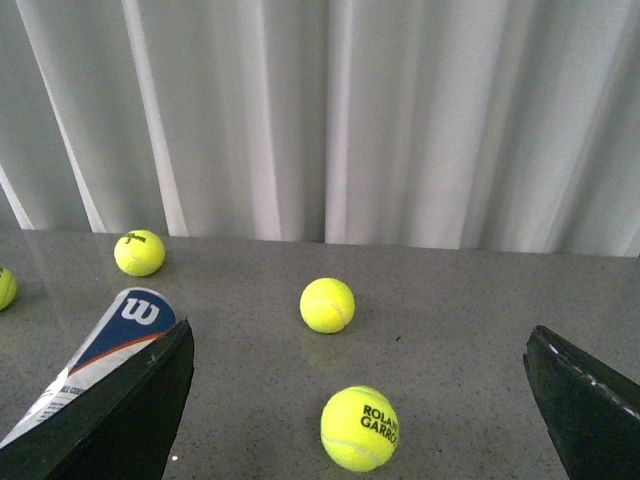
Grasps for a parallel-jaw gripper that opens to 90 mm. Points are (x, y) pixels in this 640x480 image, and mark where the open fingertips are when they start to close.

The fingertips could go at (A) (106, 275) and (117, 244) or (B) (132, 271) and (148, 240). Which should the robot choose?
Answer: B

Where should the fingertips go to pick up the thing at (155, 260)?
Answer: [[110, 259], [168, 250]]

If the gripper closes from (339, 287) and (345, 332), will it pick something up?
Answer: Yes

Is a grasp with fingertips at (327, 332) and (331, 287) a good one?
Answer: Yes

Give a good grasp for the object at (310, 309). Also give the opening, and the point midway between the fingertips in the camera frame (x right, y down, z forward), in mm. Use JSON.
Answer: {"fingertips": [[298, 295], [354, 324]], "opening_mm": 88, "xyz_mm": [6, 80, 493]}

